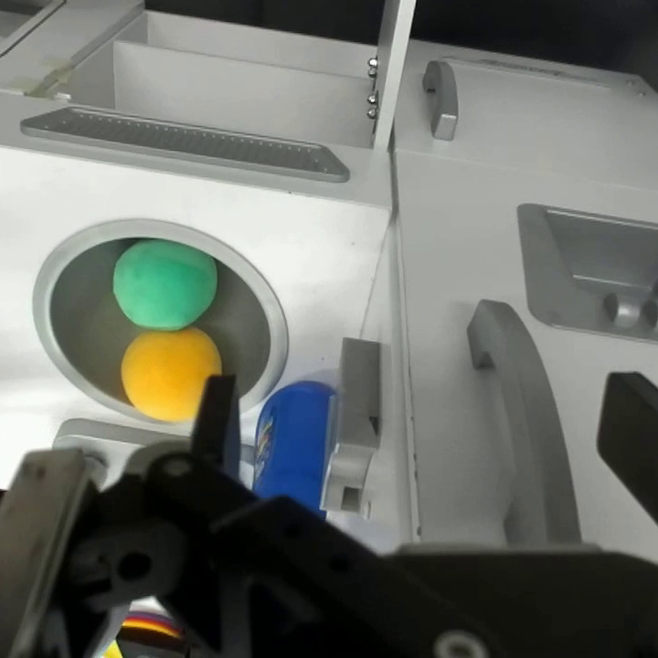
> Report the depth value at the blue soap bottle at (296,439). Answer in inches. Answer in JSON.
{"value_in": 15.0}
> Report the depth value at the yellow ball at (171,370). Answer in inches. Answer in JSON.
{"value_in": 16.9}
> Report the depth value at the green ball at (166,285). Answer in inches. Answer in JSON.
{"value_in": 16.3}
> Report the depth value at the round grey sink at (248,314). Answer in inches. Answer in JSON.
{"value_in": 16.7}
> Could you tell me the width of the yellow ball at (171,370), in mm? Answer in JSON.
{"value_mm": 65}
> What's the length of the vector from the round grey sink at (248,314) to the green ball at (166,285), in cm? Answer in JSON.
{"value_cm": 5.4}
